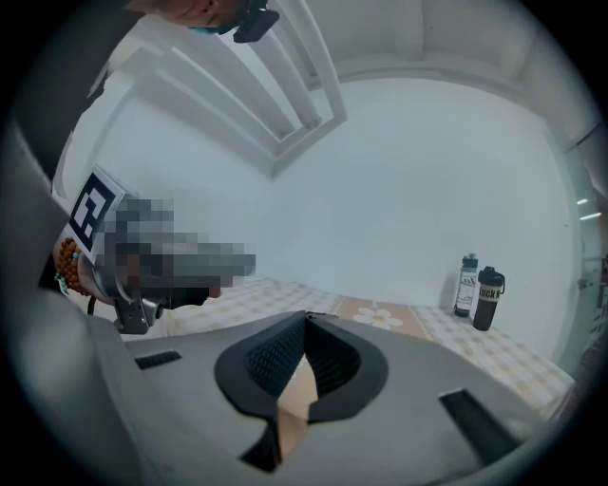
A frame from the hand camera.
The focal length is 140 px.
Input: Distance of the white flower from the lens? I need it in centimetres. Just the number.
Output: 45.0
